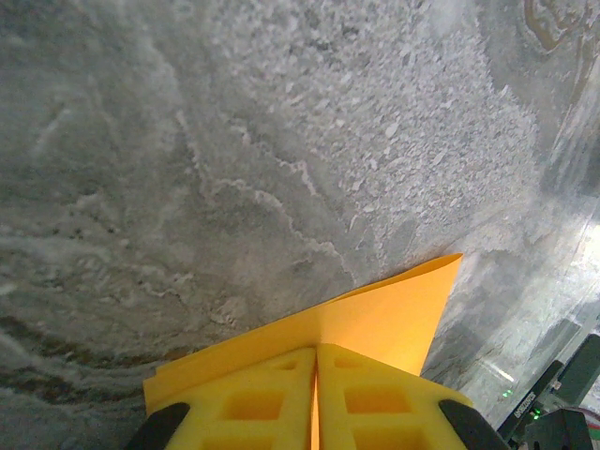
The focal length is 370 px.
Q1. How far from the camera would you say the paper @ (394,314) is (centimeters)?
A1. 10.9 centimeters

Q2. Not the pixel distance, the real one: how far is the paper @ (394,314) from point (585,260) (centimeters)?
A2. 27.9 centimeters

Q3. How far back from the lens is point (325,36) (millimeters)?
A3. 57 millimeters

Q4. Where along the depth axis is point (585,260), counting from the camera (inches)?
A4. 11.8 inches

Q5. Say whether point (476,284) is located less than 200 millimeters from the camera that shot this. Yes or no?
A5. Yes

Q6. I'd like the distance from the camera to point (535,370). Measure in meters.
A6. 0.386 meters

